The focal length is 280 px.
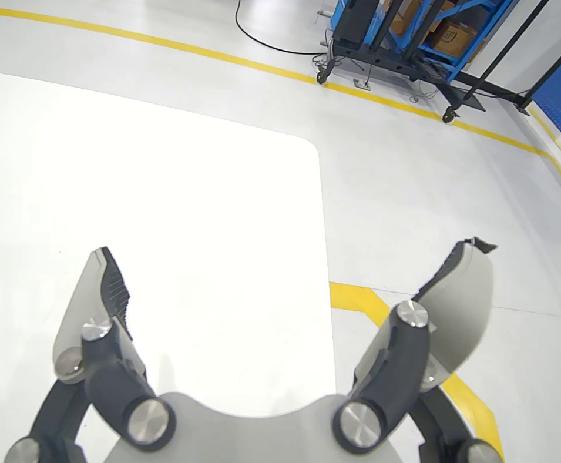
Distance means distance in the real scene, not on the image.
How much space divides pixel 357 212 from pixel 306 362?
1.102 m

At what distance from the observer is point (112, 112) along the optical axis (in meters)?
0.366

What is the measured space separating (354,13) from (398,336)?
7.220ft

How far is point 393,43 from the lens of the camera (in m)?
2.266

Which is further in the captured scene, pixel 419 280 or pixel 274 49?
pixel 274 49

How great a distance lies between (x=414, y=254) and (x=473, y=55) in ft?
7.440

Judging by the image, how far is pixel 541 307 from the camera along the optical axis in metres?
1.314

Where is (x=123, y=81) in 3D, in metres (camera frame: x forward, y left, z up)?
(1.404, 0.834, 0.784)

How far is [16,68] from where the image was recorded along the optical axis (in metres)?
1.272

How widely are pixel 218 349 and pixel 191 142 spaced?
0.269m

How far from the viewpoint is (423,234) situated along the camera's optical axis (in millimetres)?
1346

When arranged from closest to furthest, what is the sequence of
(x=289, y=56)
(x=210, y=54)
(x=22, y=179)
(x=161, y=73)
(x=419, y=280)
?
(x=22, y=179) < (x=419, y=280) < (x=161, y=73) < (x=210, y=54) < (x=289, y=56)

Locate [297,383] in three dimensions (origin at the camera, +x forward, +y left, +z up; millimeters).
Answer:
(261, -13, -143)

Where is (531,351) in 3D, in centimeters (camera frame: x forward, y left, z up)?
(115.8, -104.3, -49.8)

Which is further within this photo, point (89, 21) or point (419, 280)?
point (89, 21)

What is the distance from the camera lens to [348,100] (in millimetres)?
1866

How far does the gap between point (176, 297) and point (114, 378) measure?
0.213 meters

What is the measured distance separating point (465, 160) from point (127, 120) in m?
2.061

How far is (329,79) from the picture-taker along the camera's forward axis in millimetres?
1974

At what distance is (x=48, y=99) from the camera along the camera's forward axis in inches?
13.70

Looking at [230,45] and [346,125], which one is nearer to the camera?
[346,125]

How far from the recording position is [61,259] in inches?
10.09

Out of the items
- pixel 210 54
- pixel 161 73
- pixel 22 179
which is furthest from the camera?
pixel 210 54
